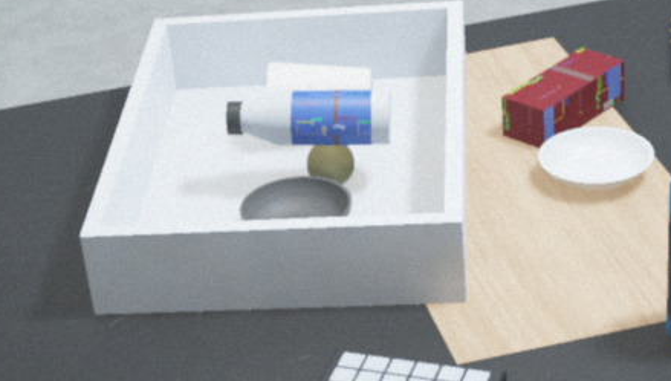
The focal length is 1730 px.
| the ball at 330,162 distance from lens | 150 cm. |
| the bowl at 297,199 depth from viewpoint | 150 cm. |
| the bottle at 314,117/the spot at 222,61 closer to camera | The bottle at 314,117. |
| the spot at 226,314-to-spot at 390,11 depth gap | 29 cm. |
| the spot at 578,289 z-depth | 137 cm. |
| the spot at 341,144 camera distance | 150 cm. |
